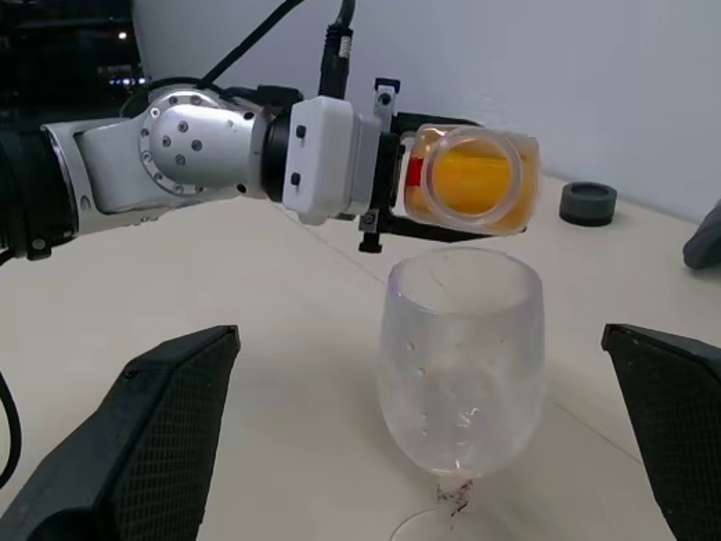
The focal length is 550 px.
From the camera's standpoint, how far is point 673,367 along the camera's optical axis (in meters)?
0.080

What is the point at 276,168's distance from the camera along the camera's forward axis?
0.884ft

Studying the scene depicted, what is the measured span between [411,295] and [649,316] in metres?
0.341

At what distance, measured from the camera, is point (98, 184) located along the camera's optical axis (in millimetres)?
281

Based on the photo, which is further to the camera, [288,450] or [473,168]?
[288,450]

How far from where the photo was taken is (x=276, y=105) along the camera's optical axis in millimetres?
282

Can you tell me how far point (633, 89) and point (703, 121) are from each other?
9.3cm

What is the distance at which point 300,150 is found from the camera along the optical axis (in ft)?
0.810

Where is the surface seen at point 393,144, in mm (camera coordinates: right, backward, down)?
(16, -259, -59)

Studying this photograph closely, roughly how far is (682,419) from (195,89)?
0.894 feet

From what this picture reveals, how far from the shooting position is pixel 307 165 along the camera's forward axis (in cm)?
24.5

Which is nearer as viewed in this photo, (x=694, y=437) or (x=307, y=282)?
(x=694, y=437)

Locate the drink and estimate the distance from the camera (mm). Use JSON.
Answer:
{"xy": [467, 181], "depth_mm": 234}

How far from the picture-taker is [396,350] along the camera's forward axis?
214mm

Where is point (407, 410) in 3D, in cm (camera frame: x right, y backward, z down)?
(1.9, -21.6, 5.7)

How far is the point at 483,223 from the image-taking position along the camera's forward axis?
9.39 inches

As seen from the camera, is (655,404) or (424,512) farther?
(424,512)

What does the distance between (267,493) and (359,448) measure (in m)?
0.063
